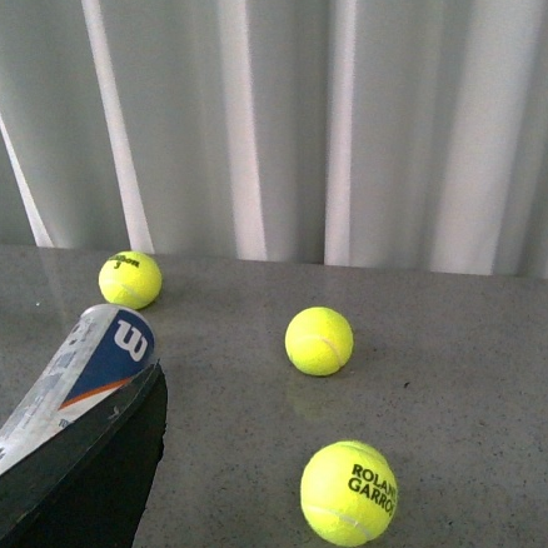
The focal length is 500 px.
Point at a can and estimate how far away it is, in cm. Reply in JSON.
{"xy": [106, 348], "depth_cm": 42.5}
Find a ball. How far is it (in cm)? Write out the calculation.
Position in the image: (348, 486)
Endpoints: (300, 493), (397, 493)
Size in pixels = 397 - 300 = 97 px
True size ~ 6.6 cm
Depth = focal length * true size / size in pixels = 500 * 6.6 / 97 = 34.0 cm
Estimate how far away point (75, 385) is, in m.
0.382
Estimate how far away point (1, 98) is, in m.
0.594
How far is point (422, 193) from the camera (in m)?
0.678
